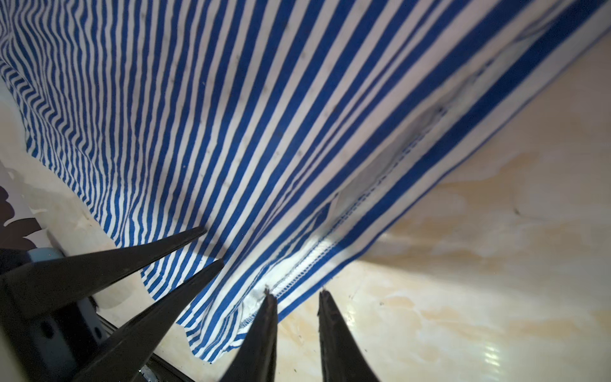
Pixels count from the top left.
What is the projected distance from the fingertips to the striped cloth at pixel (277, 121) along the approach direction (centimetres)? Answer: 4.1 cm
On which side, left or right, of the fingers is the striped cloth at pixel (277, 121)? Answer: left
